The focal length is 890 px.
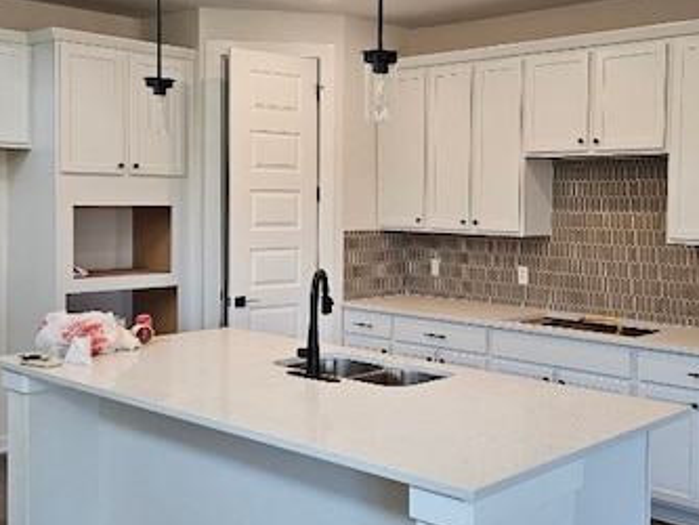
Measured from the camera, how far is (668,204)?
4266 mm

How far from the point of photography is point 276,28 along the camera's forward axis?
18.0 feet

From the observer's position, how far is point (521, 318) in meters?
4.86

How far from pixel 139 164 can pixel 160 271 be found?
65 centimetres

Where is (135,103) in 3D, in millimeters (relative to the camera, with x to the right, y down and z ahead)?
(-1192, -896, 5172)

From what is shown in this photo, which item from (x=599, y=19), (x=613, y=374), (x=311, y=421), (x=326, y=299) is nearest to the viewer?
(x=311, y=421)

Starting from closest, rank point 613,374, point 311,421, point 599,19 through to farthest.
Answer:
point 311,421 → point 613,374 → point 599,19

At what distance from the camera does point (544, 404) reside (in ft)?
9.14

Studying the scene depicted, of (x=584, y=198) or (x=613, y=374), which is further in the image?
(x=584, y=198)

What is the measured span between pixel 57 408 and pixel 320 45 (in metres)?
2.79

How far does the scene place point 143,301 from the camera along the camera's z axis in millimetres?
5653

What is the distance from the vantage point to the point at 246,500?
10.2 ft

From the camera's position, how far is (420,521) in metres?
2.14

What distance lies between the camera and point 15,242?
5.32 m

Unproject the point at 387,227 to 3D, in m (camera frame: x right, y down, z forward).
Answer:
(0.25, -0.22, 5.68)

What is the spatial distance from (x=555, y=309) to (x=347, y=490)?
2.71 metres

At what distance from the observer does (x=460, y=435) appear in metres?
2.43

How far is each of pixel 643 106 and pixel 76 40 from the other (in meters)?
3.01

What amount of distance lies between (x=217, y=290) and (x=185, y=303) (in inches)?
8.1

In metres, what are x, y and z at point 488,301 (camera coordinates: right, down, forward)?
(0.87, 0.24, 5.53)

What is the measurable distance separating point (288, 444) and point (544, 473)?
686 mm

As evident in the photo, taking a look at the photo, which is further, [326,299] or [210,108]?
[210,108]

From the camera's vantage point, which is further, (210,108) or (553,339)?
(210,108)
